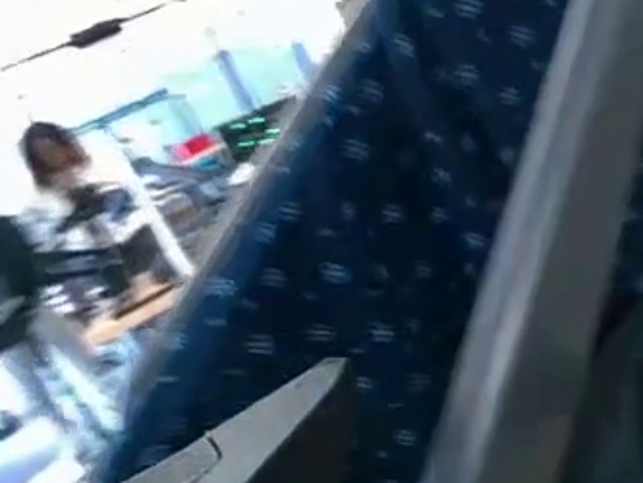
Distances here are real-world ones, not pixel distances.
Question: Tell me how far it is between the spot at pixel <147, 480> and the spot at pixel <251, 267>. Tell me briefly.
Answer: About 0.097 meters apart.

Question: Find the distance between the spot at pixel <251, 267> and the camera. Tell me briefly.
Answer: 0.162 meters, roughly.

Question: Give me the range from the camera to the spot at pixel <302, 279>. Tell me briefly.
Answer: Looks like 0.165 meters.

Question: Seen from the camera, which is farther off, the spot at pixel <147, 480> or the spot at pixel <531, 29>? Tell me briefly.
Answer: The spot at pixel <531, 29> sits farther back.

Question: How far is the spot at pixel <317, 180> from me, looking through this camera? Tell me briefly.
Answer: That's 0.163 meters.

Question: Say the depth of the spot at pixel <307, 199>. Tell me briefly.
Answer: Depth: 0.163 meters.

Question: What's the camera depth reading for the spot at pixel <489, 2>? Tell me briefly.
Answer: 0.162 meters from the camera.

